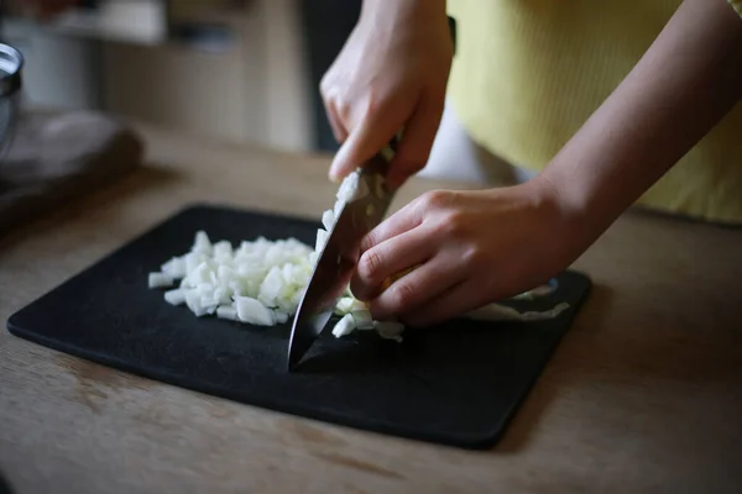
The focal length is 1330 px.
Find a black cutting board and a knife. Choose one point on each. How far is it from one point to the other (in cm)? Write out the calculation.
Black cutting board: at (329, 378), depth ~ 76.1 cm
Knife: at (343, 248), depth ~ 81.1 cm
Difference in the image plane ~ 7.4 cm
Depth difference = 81.1 - 76.1 = 5.0 cm
Total distance = sqrt(difference in the image plane**2 + depth difference**2) = sqrt(7.4**2 + 5.0**2) = 8.9 cm
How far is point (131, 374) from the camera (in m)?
0.77
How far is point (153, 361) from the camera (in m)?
0.78
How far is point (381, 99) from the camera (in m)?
0.91
